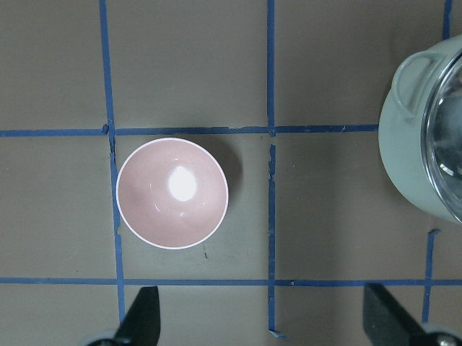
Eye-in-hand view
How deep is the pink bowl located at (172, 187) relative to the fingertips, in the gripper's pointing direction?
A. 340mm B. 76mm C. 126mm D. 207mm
A.
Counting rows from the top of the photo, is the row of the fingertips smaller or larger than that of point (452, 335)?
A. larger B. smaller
B.
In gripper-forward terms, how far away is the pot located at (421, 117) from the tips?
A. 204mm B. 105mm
A.
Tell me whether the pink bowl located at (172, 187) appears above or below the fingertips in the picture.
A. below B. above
B.
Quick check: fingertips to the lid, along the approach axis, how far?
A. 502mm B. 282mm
B.
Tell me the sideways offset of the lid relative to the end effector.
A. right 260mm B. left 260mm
A.
